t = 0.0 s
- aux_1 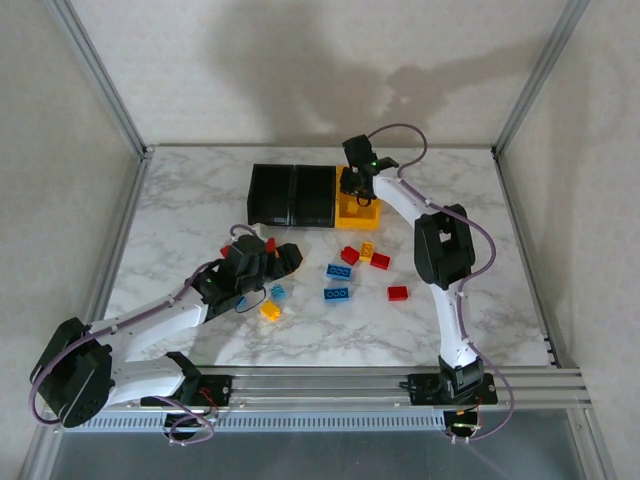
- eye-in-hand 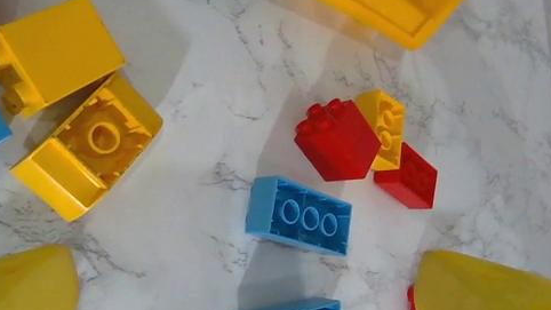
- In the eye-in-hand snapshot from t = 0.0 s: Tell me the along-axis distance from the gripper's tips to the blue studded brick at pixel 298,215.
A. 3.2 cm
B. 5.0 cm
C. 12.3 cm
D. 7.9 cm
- C.
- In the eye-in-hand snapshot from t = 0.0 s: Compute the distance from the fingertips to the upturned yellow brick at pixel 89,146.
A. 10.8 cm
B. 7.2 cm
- A.
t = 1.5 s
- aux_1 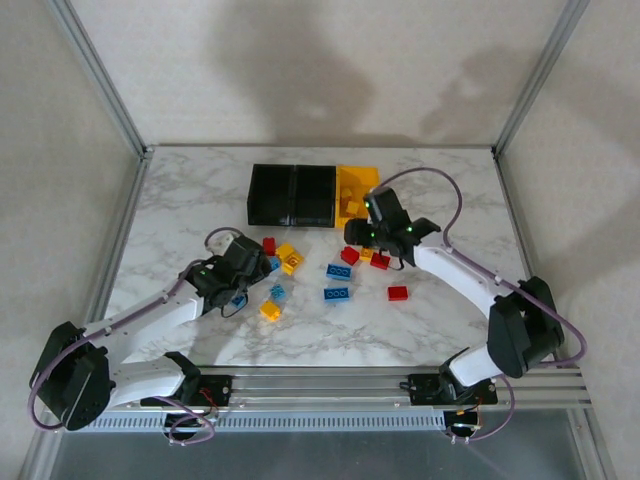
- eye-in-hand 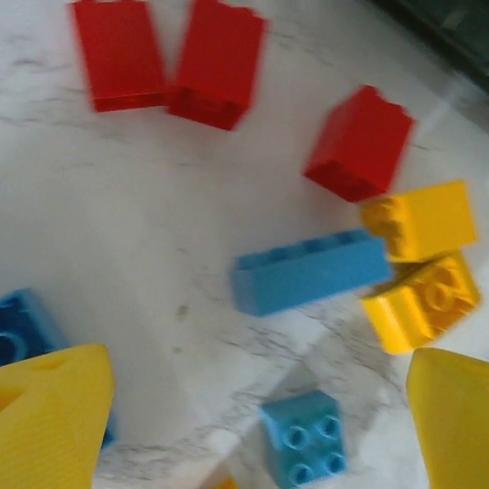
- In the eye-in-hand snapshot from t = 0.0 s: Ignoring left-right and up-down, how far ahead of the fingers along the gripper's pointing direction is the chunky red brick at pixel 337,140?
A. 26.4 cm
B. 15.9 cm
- B.
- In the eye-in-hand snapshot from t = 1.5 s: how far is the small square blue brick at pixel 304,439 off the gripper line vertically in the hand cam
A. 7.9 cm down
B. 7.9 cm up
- A.
